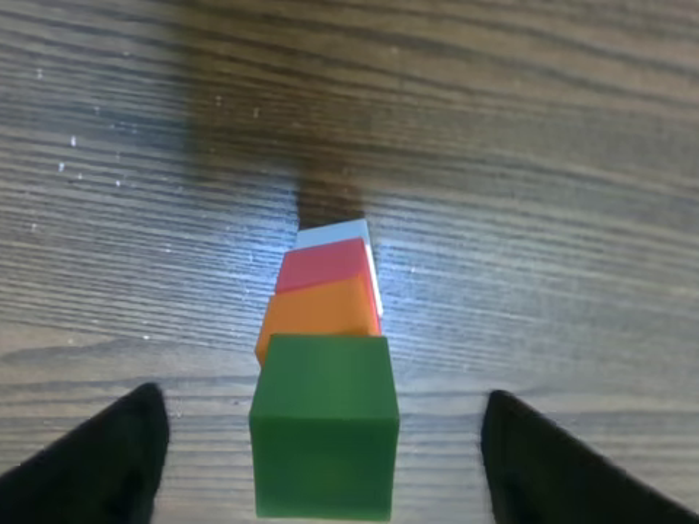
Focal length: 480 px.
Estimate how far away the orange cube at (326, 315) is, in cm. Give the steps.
Real span ≈ 2.7 cm
Opposite edges: (261, 332), (371, 304)
Span in the image = sqrt((371 - 261)^2 + (332 - 304)^2) = 114 px
Depth = focal length * real span / span in the image = 480 * 2.7 / 114 = 11.4 cm
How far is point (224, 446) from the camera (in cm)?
21.6
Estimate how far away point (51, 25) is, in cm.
15.0
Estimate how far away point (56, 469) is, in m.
0.067
